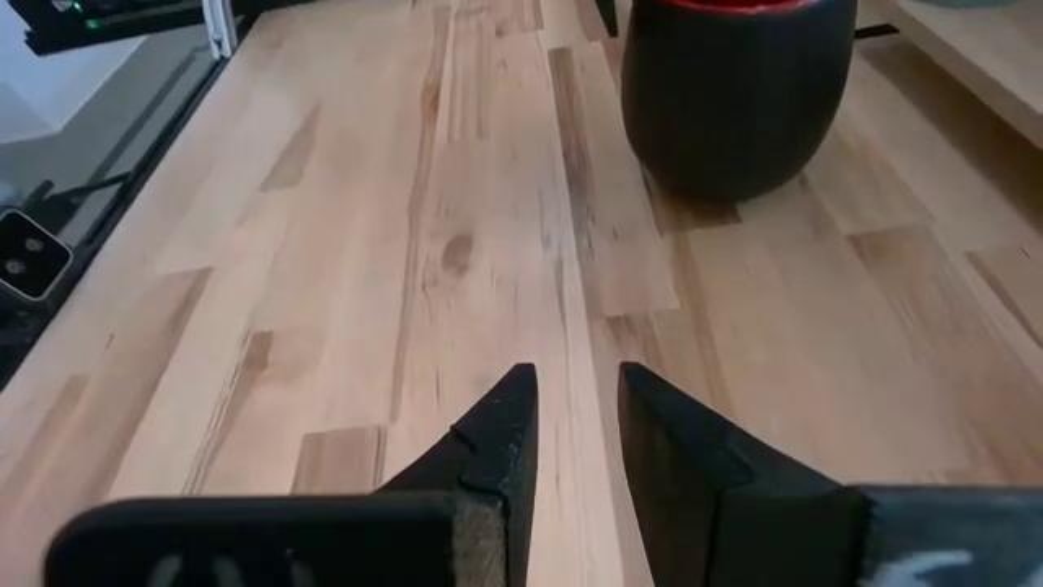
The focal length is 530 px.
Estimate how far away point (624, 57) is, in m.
0.261
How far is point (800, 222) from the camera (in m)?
0.272
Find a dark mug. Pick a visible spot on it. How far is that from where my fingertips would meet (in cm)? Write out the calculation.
Where the fingertips would meet: at (578, 386), depth: about 10.9 cm
Dark mug: at (737, 90), depth: about 22.3 cm
Ahead = object depth - fingertip depth = 22.3 - 10.9 = 11.4 cm
Right of the fingertips: about 7.9 cm
Down from the fingertips: about -10.6 cm
Distance = sqrt(ahead^2 + right^2 + down^2) = sqrt(11.4^2 + 7.9^2 + (-10.6)^2) = 17.5 cm
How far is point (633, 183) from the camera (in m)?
0.313
